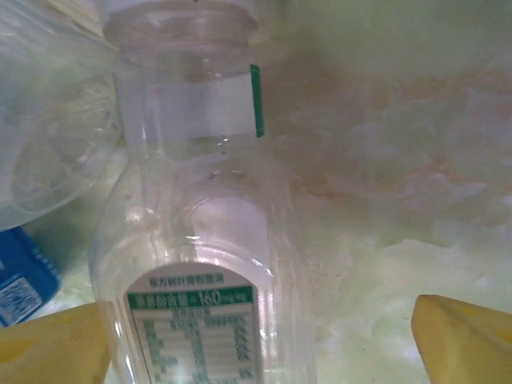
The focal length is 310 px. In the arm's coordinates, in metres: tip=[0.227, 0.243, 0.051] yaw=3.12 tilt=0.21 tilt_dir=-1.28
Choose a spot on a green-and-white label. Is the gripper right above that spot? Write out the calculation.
Green-and-white label: pixel (193, 310)
Where the gripper would land: (269, 258)
Gap right in the picture ≈ -0.016 m
Gap up in the picture ≈ 0.012 m (as if seen from straight overhead; perspective puts the point's pixel below the landing spot)
Picture right, in the arm's axes = (cos(yaw), sin(yaw)) = (cos(3.12), sin(3.12)) = (-1.000, 0.022)
Picture up, in the arm's axes = (-sin(yaw), cos(yaw)) = (-0.022, -1.000)
Move = gap right · picture right + gap up · picture up = -0.016 · (-1.000, 0.022) + 0.012 · (-0.022, -1.000) = (0.016, -0.012) m
Target = tip + move = (0.227, 0.243) + (0.016, -0.012) = (0.243, 0.231) m
Distance to move = √(0.016² + (-0.012)²) = 0.02000 m
Lined up (within 0.02 m)? 0.02000 ≥ 0.02, so no
